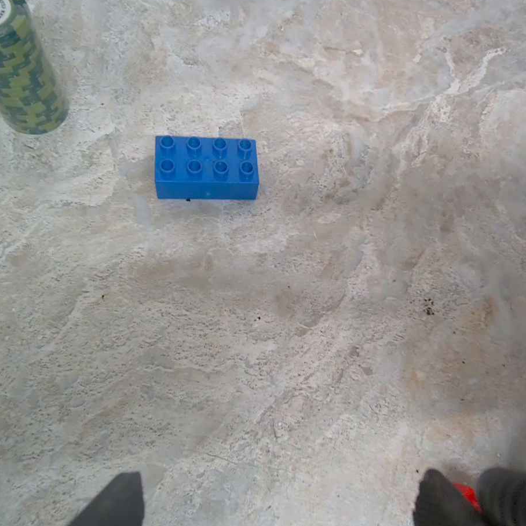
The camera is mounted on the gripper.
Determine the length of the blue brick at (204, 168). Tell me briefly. Physically, the blue brick at (204, 168) is about 6.0 cm in length.
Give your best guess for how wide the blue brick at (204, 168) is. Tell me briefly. The width of the blue brick at (204, 168) is 3.5 cm.
